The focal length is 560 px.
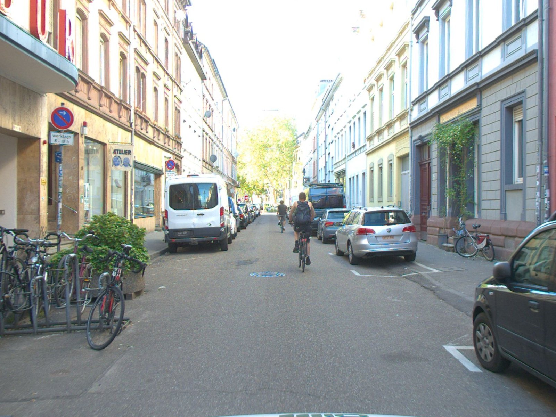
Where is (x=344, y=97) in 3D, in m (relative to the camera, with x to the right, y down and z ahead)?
(5.35, -8.48, 44.97)

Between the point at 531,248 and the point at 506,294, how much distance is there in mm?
531

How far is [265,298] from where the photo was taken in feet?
29.5

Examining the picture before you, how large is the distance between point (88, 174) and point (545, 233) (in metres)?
18.6

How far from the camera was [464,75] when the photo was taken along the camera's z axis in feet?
56.2

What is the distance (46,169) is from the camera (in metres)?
14.6

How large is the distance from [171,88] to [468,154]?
21753mm

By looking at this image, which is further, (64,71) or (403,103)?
(403,103)

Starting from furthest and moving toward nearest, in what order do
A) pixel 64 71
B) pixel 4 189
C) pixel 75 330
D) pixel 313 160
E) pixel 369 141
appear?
pixel 313 160 → pixel 369 141 → pixel 4 189 → pixel 64 71 → pixel 75 330

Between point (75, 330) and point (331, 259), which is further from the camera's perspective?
point (331, 259)

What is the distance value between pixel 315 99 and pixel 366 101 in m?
35.5

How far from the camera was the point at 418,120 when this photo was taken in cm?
2184

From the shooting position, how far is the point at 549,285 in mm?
4368

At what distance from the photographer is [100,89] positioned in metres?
19.6

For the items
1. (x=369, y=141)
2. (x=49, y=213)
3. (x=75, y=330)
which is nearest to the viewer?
(x=75, y=330)

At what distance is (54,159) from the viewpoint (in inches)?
697

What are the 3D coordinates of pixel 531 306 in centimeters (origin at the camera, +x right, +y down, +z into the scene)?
(207, 76, 452)

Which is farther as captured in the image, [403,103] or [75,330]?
[403,103]

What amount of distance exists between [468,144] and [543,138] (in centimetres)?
455

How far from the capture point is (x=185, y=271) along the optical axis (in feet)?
43.7

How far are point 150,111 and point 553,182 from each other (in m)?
20.6

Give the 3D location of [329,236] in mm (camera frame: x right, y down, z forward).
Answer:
(2170, 1116, 23510)

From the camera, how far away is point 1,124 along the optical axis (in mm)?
12198
